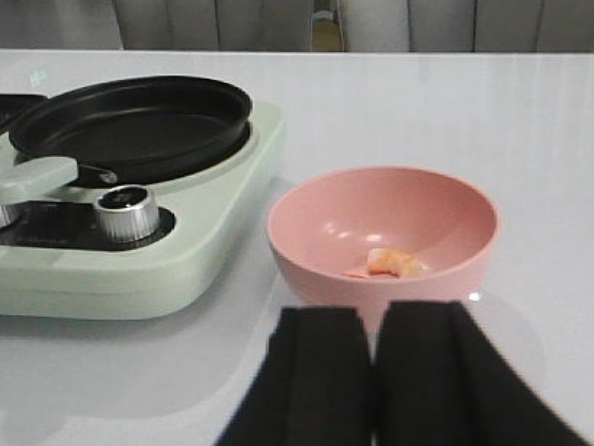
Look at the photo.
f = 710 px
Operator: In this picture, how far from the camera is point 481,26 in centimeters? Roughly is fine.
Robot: 127
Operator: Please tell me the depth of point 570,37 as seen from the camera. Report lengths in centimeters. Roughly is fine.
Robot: 116
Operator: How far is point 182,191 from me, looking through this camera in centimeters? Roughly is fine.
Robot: 45
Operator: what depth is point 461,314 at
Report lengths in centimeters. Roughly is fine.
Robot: 11
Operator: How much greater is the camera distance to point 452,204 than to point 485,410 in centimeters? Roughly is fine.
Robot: 35
